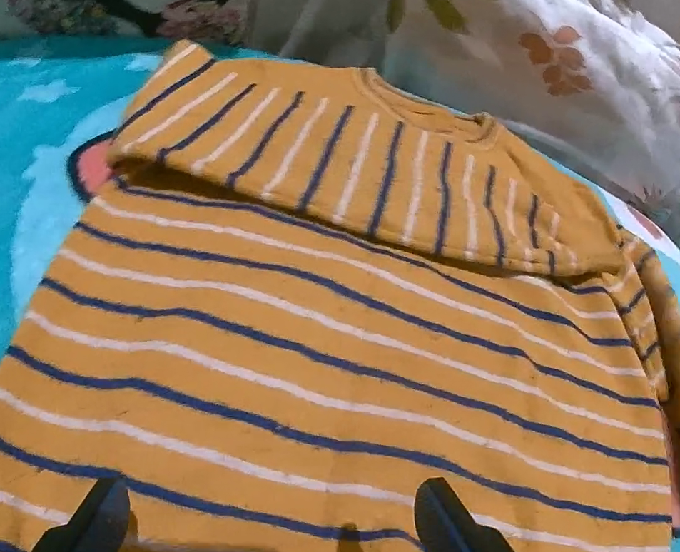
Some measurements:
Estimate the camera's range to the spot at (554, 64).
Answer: Roughly 14 inches.
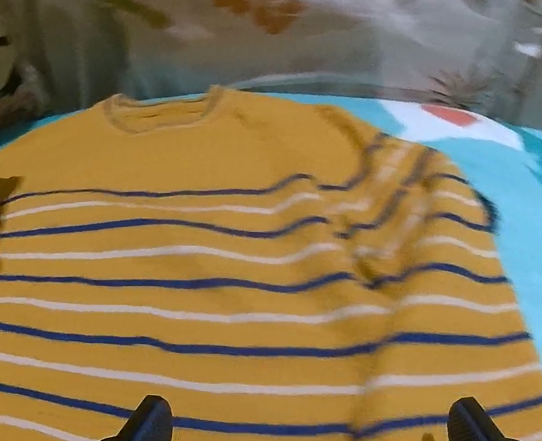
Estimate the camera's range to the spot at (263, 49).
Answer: Roughly 14 inches.
